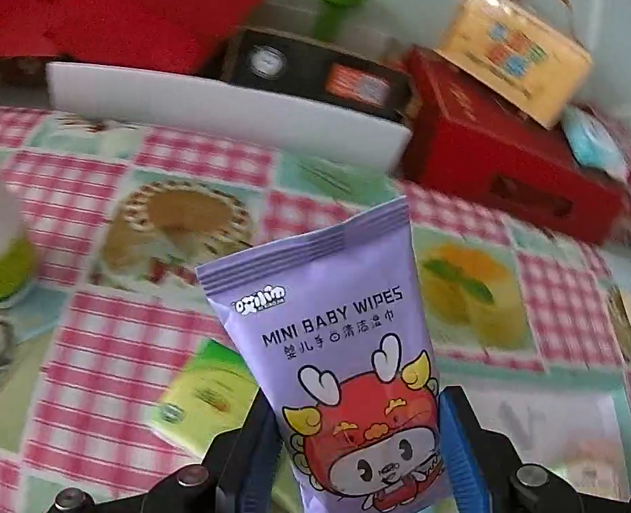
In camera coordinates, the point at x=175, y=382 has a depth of 8 inches.
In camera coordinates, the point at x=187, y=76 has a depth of 15 inches.
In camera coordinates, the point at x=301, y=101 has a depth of 16 inches.
